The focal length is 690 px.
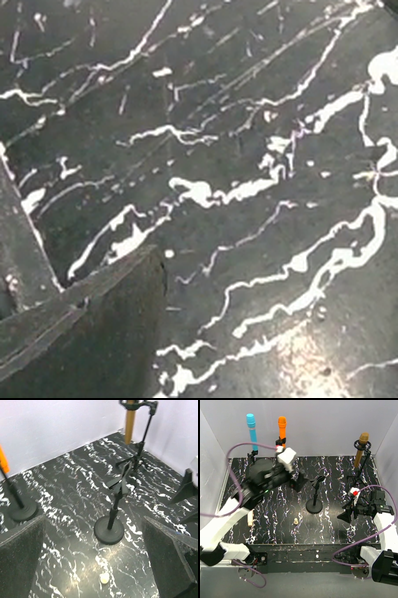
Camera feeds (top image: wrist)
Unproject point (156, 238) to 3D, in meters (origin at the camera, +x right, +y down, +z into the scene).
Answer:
(-0.018, 0.018, 0.319)

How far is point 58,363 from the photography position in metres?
0.10

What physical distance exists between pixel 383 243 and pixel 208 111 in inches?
4.00

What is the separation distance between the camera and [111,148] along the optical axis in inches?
13.28

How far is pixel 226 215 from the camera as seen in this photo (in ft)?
1.01

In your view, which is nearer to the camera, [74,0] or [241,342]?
[241,342]

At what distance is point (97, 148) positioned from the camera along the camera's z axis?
340 millimetres

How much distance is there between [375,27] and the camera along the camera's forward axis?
0.30 metres

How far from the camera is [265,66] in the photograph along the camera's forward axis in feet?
1.03

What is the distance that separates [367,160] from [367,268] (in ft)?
0.15

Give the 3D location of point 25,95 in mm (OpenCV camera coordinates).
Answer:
(-84, -51, 364)

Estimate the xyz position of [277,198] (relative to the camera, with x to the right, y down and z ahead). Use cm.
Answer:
(3.4, 0.0, 29.9)

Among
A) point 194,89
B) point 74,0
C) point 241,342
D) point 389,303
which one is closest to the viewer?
point 389,303

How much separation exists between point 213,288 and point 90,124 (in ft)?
0.34

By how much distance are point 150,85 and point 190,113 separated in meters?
0.03

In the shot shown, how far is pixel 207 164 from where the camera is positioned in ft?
1.04

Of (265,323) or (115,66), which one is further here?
(115,66)

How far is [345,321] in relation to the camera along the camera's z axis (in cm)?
27.7

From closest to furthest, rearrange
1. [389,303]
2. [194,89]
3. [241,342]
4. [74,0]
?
[389,303] < [241,342] < [194,89] < [74,0]

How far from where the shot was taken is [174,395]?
301 millimetres

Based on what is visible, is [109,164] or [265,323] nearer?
[265,323]

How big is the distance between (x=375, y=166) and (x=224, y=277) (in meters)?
0.08

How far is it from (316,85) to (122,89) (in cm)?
9.6
